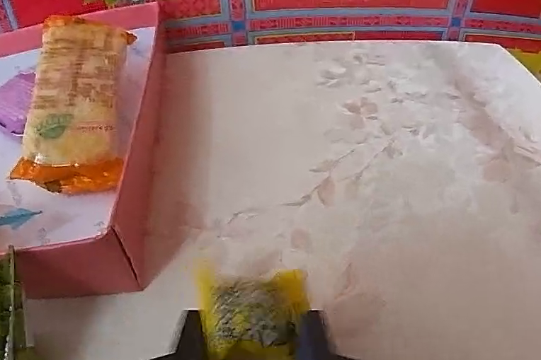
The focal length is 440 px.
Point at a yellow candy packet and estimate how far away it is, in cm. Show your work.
Position in the image: (248, 316)
Endpoints: (252, 355), (253, 278)
Span in pixels = √((253 − 252)² + (355 − 278)²) = 77 px
Actual span ≈ 2.2 cm
Distance = focal length × actual span ÷ span in pixels = 440 × 2.2 ÷ 77 = 12.6 cm
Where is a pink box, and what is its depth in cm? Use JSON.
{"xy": [103, 262], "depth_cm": 12.7}
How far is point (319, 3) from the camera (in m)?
0.241
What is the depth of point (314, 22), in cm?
25.2
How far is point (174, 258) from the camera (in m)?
0.153
